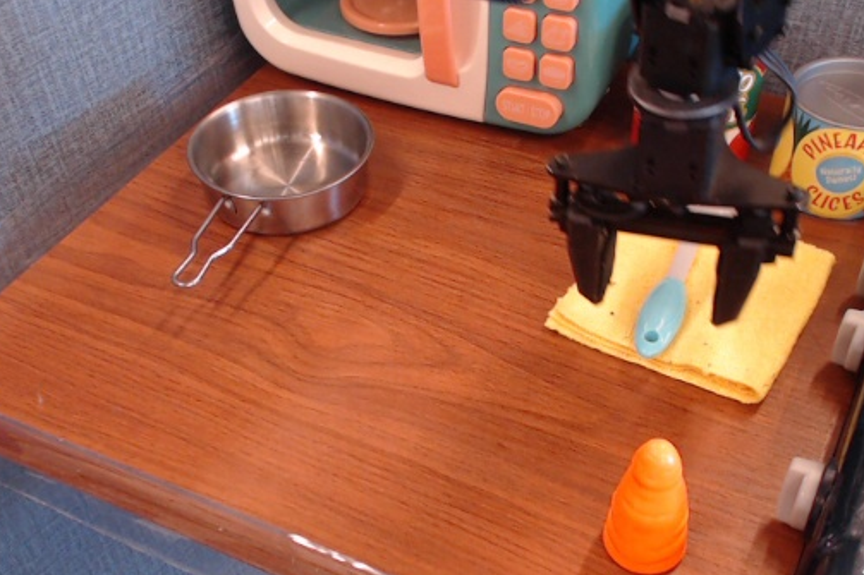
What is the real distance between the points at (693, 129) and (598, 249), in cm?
7.1
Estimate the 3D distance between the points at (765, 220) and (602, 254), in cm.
7.0
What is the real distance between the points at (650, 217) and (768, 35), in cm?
8.7
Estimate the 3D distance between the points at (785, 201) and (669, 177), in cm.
4.6
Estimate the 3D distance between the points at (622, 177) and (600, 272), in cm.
4.9
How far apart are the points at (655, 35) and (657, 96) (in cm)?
2.2
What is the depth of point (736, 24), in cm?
34.5
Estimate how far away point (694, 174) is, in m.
0.40
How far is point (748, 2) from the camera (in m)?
0.34
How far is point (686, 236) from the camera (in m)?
0.42
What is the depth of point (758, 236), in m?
0.41
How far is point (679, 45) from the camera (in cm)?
35.9
